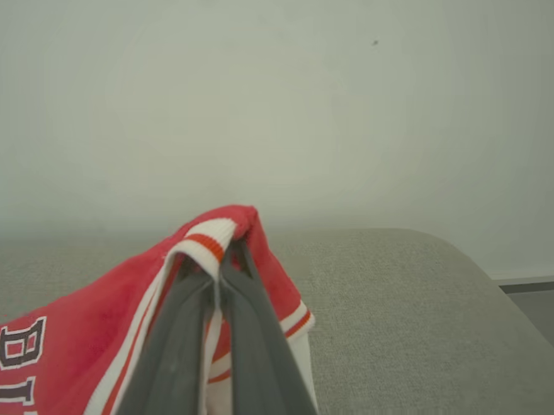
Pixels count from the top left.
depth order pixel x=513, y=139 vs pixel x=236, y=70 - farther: pixel x=513, y=139
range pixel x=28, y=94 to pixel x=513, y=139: 69.4cm
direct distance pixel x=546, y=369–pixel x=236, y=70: 42.5cm
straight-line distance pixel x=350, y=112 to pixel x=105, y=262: 37.5cm
